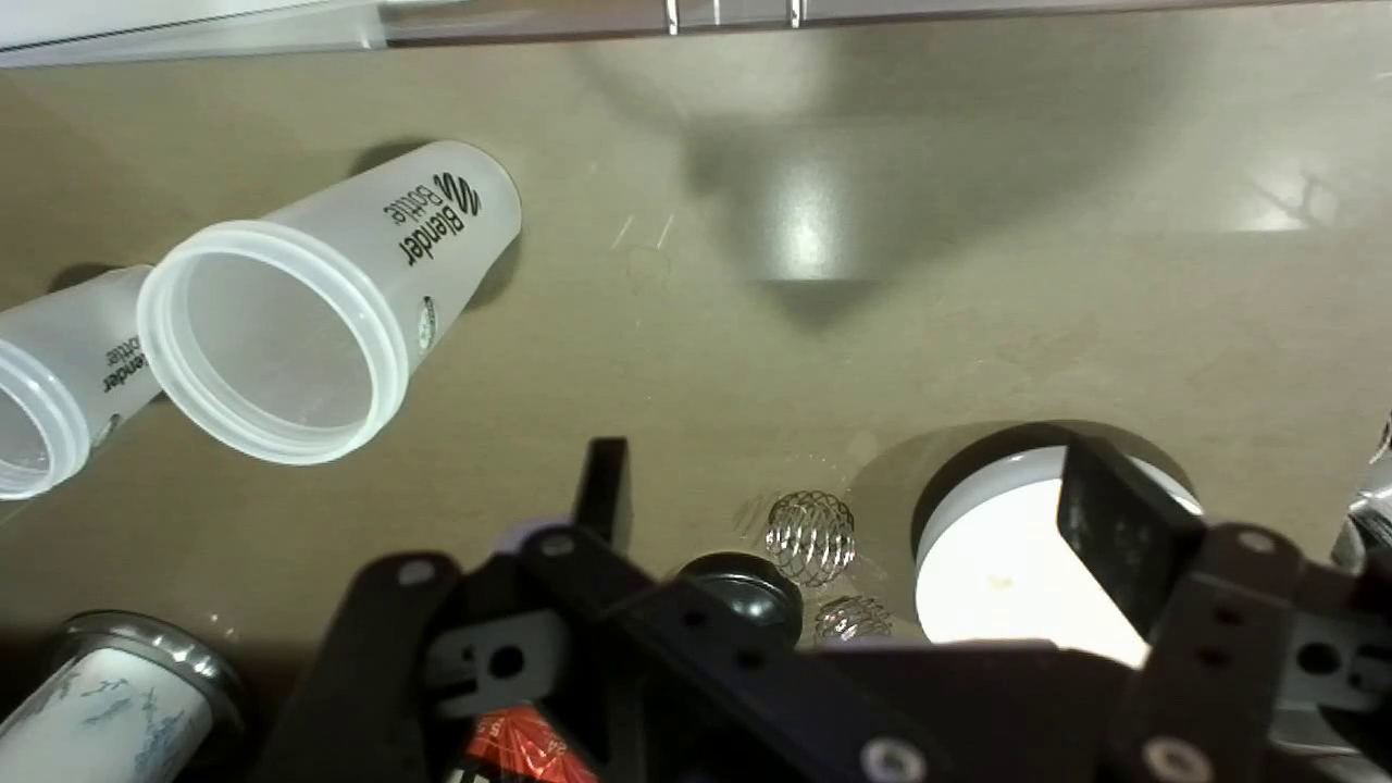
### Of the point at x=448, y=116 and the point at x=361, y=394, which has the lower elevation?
the point at x=448, y=116

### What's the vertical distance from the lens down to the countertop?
16.2 inches

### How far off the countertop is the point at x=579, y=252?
0.0 inches

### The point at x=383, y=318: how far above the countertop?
6.5 inches

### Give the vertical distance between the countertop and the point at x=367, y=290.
6.5 inches

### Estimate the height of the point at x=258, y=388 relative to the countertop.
6.3 inches

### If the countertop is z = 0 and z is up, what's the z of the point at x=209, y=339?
6.4 inches

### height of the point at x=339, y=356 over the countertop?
5.7 inches

